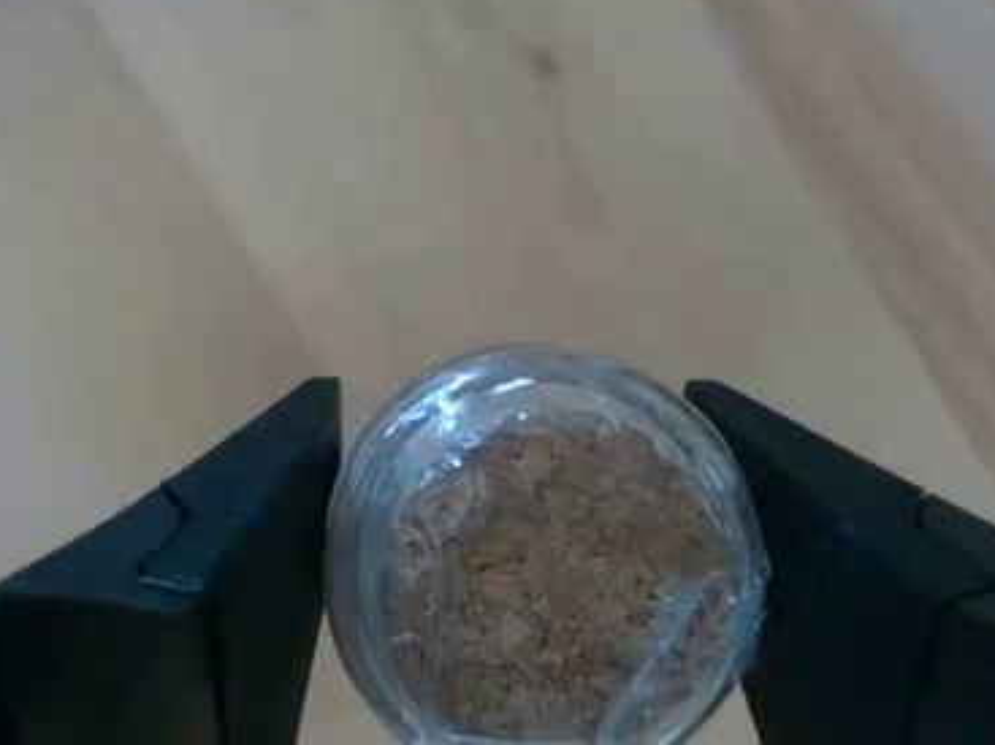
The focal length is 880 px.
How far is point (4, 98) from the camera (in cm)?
16.3
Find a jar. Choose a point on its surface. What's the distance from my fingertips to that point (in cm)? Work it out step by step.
Where the fingertips would meet: at (509, 420), depth ≈ 11.0 cm
Jar: at (549, 567), depth ≈ 7.2 cm
Ahead = object depth - fingertip depth = 7.2 - 11.0 = -3.8 cm
Right of the fingertips ≈ 0.0 cm
Down from the fingertips ≈ 0.6 cm
Total distance = √(ahead² + right² + down²) = √((-3.8)² + 0.0² + 0.6²) = 3.8 cm
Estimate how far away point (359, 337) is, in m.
0.162
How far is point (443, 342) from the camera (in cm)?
16.1
